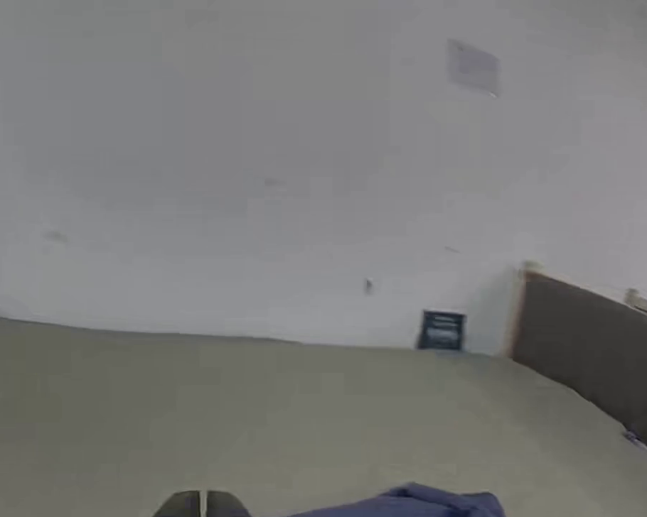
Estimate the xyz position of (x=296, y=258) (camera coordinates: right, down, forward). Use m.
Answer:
(-0.080, 0.001, 1.227)

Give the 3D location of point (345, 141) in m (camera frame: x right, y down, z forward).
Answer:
(0.077, -0.354, 1.219)

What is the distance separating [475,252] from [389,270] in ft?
1.12

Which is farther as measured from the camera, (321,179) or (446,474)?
(321,179)

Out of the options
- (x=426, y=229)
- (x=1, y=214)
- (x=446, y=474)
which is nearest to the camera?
(x=446, y=474)

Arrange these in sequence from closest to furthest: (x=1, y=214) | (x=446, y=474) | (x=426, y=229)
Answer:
(x=446, y=474) → (x=1, y=214) → (x=426, y=229)

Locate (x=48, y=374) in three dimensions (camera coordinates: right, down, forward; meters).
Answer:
(-0.578, 0.238, 0.691)

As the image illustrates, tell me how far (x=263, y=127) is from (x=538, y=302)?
104.7 centimetres

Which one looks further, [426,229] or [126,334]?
[426,229]

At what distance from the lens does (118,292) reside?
109.3cm

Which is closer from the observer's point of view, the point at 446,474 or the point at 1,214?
the point at 446,474

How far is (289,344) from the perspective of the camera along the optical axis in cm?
116.9

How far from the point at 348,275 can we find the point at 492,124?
757 mm

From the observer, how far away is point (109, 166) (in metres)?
1.04

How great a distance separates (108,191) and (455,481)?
1.12 meters

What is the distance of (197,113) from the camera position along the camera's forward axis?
1.09 m

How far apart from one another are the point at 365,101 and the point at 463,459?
3.308 feet

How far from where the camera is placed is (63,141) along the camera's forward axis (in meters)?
0.99

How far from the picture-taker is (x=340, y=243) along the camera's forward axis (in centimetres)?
125.9

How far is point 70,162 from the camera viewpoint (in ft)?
3.30

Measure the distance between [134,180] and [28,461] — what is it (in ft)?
2.79

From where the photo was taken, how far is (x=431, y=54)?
1.26 metres

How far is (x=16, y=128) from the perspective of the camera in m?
0.94
